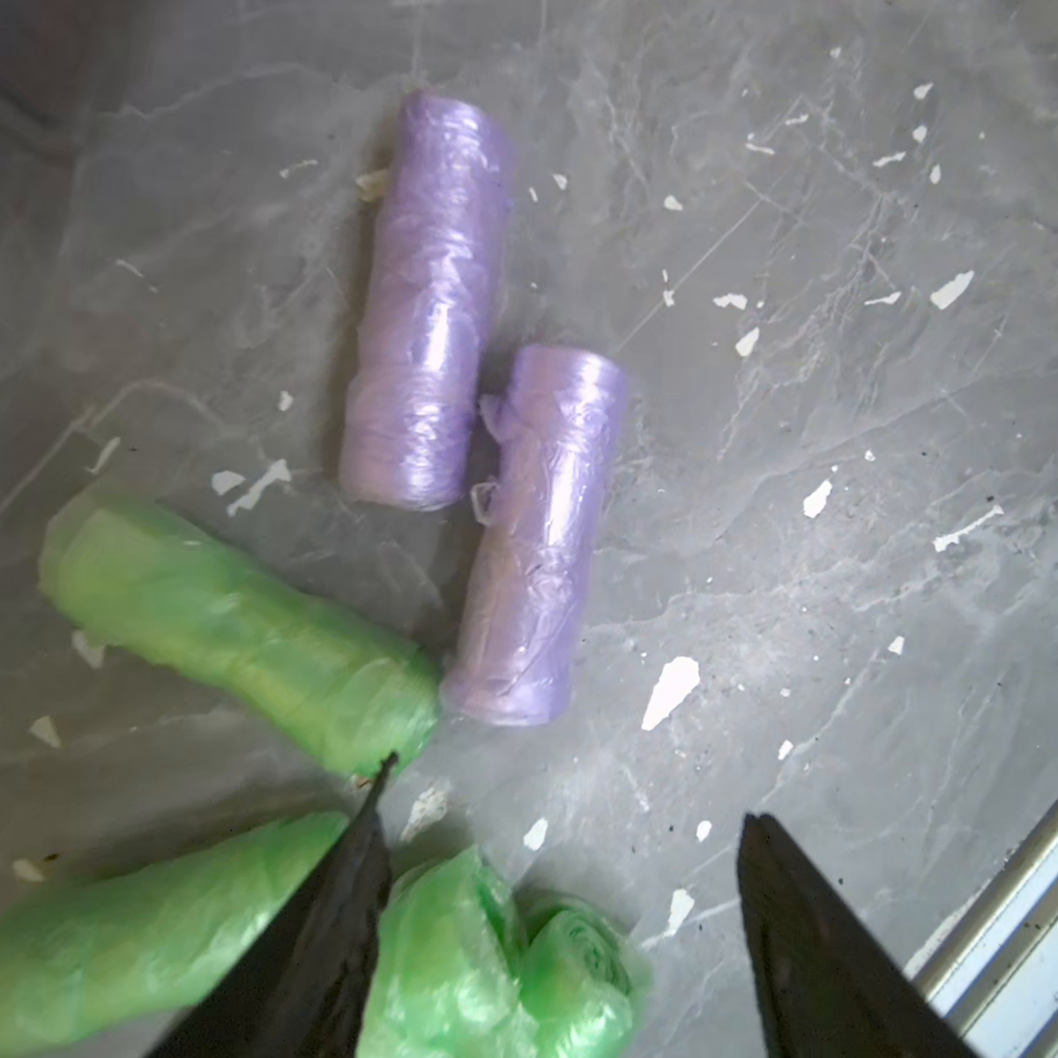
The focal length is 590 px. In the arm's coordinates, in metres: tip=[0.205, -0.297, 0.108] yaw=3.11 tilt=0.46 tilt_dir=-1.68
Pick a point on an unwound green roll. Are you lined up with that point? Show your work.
Unwound green roll: pixel (491, 962)
Where the gripper would land: (545, 701)
Offset right in the picture: about -0.016 m
Offset up in the picture: about -0.068 m
Picture right, in the arm's axes = (cos(yaw), sin(yaw)) = (cos(3.11), sin(3.11)) = (-1.000, 0.032)
Picture up, in the arm's axes = (-sin(yaw), cos(yaw)) = (-0.032, -1.000)
Move = offset right * picture right + offset up * picture up = -0.016 * (-1.000, 0.032) + (-0.068) * (-0.032, -1.000) = (0.018, 0.067) m
Goal = tip + move = (0.205, -0.297) + (0.018, 0.067) = (0.223, -0.230) m
Length of the move = sqrt(0.018^2 + 0.067^2) = 0.069 m
Lined up (within 0.02 m)? 0.069 >= 0.02, so no
